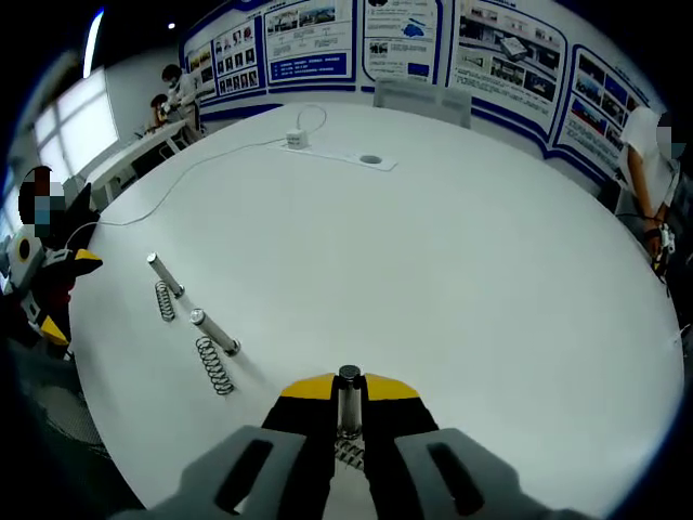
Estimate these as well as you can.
The camera sees the surface at [391, 254] at a depth of 238 millimeters.
The surface at [285, 233] appears at a camera distance of 258 millimeters.
The distance between the lens and the surface at [521, 190] is 370 millimeters.
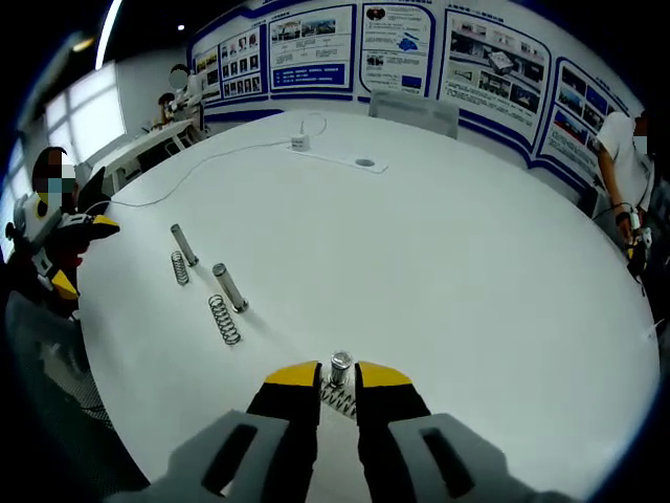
The camera sees the surface at [347, 250] at a depth of 255 millimeters.
The surface at [510, 150] appears at a camera distance of 1351 millimeters.
The distance between the lens and the surface at [232, 369] is 154 millimeters.
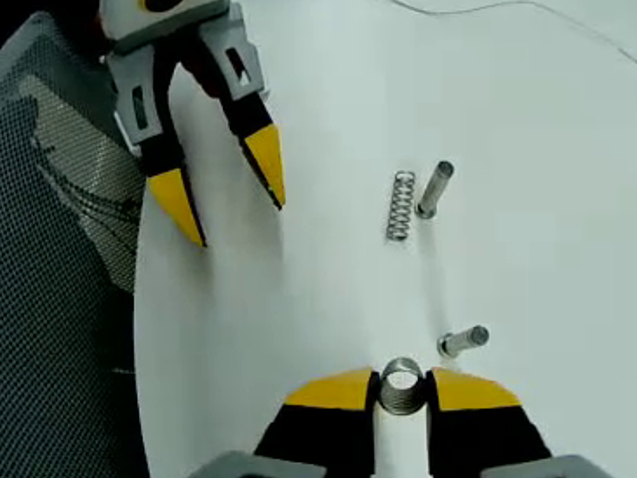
The camera sees the surface at [507, 146] at a depth of 285 millimeters.
The surface at [207, 232] appears at a camera distance of 268 millimeters.
The distance between the lens and the surface at [220, 92] is 217 millimeters.
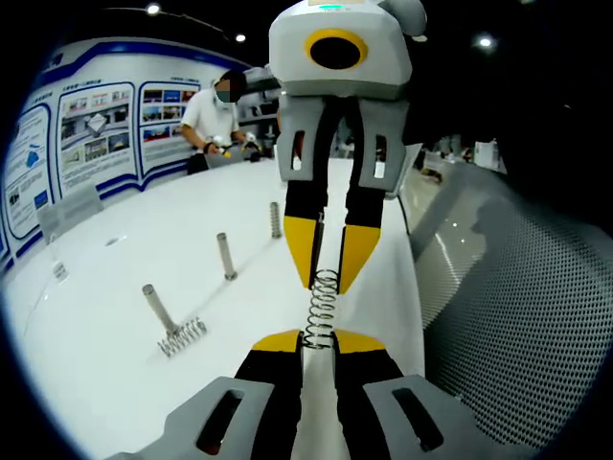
The camera sees the surface at [189, 212] at a depth of 456 millimeters.
The surface at [415, 291] appears at a camera distance of 211 millimeters.
The distance between the lens and the surface at [169, 147] is 1824 millimeters.
